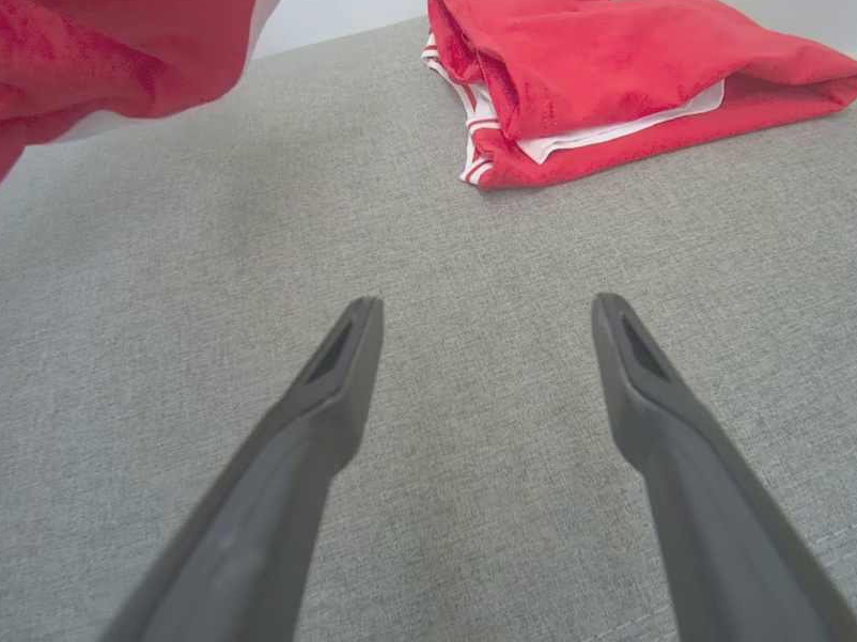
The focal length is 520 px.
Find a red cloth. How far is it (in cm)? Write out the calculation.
Position in the image: (588, 61)
Endpoints: (452, 81), (834, 111)
Size in pixels = √((834 − 452)² + (111 − 81)²) = 383 px
Physical size ≈ 20.5 cm
Depth = focal length × physical size / size in pixels = 520 × 20.5 / 383 = 27.8 cm
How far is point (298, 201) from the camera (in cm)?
26.6
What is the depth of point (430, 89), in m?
0.329
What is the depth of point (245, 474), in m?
0.068
